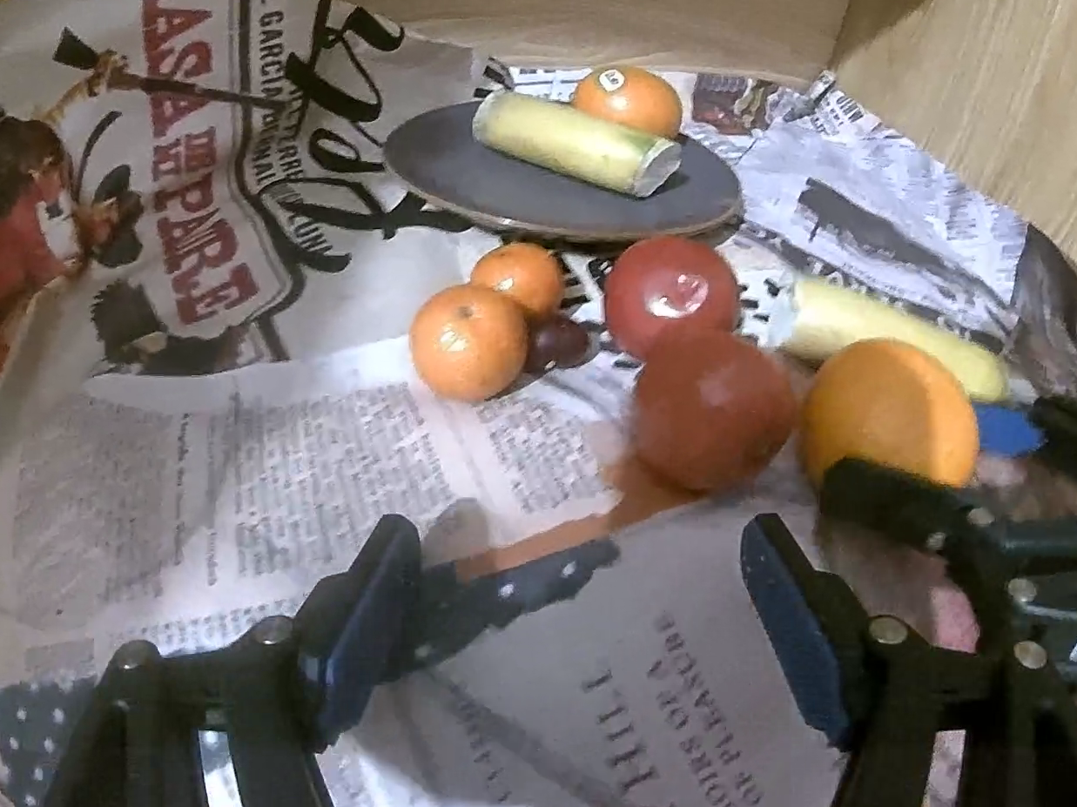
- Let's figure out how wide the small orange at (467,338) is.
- 0.036 m.
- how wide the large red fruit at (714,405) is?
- 0.045 m.
